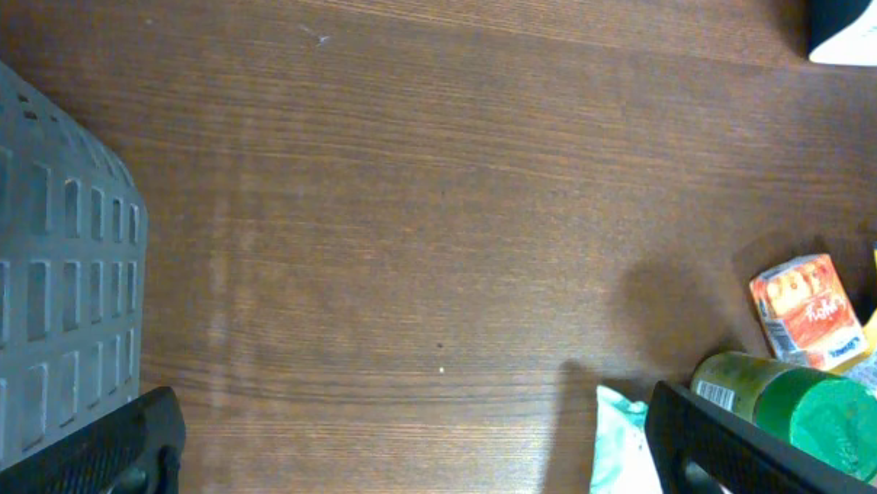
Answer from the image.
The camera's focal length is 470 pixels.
Prompt: Quick check: the grey slotted basket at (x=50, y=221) or the green-lidded jar, which is closer to the claw?
Response: The grey slotted basket.

